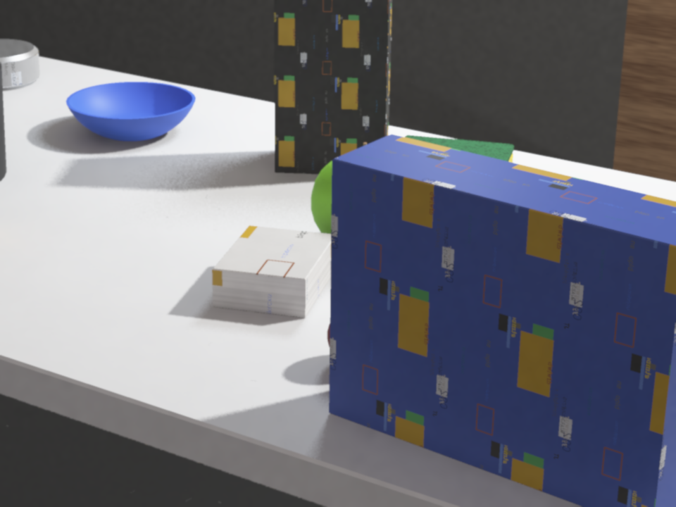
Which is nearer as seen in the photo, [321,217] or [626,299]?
[626,299]

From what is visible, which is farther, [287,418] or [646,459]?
[287,418]

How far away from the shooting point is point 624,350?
77.1cm

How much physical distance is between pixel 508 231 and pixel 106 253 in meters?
0.442

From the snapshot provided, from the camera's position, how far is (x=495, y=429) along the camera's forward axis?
839 mm

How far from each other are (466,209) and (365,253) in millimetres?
78

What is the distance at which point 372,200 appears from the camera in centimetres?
84.1

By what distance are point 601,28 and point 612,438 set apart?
3948 millimetres

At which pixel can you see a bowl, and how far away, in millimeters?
(131, 105), 1454 millimeters

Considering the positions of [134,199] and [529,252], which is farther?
[134,199]

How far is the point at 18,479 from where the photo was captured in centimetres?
212.3

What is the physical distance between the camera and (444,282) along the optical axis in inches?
32.60

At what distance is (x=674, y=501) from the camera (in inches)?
32.05

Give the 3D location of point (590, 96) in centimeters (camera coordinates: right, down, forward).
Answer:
(66.6, -41.5, 392.5)

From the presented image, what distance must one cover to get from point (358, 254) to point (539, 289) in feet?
0.389

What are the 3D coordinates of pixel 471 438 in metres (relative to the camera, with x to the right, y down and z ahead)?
(0.076, 0.106, 0.851)

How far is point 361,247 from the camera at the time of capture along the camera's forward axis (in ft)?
2.810

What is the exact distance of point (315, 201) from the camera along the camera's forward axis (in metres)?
1.128
